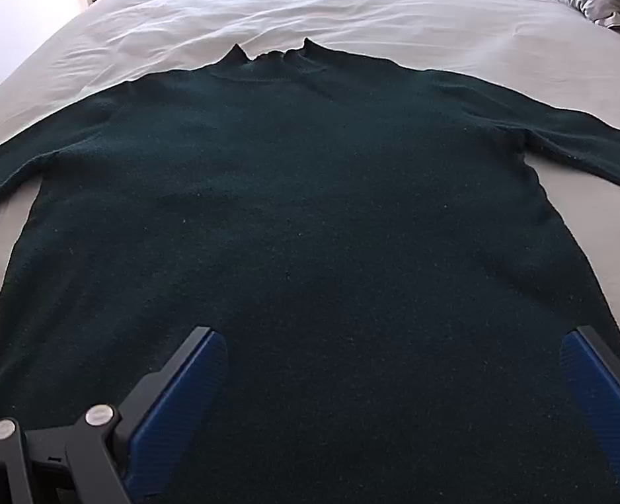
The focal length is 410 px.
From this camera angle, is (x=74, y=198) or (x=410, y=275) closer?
(x=410, y=275)

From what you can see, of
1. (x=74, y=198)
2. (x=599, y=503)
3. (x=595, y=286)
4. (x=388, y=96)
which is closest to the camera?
(x=599, y=503)

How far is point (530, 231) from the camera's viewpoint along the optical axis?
275 millimetres

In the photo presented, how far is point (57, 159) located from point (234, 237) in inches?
9.33

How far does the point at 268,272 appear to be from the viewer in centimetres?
27.5

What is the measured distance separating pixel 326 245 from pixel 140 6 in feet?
2.713

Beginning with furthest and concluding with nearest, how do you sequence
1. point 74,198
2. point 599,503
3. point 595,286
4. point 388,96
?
point 388,96 → point 74,198 → point 595,286 → point 599,503

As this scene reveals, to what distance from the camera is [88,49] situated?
0.616 metres

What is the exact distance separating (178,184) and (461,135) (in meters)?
0.265

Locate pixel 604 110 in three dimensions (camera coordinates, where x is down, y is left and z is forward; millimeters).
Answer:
(-193, -404, 435)

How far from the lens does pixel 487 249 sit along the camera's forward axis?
27.0cm

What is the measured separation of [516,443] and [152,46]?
0.705 m

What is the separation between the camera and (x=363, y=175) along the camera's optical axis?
1.094 ft

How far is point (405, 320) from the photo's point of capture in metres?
0.242

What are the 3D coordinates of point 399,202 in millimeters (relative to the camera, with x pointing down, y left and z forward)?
(-38, -69, 310)

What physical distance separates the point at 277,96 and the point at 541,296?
33.8cm

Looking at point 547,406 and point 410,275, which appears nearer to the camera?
point 547,406

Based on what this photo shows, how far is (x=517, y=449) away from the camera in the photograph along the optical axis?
0.184m

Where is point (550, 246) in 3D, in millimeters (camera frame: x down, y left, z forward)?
(-1, -174, 262)

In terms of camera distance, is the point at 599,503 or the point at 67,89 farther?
the point at 67,89

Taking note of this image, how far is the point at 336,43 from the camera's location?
548 mm

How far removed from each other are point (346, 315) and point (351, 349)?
0.023 metres

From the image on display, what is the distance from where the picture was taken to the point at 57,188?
34.8cm
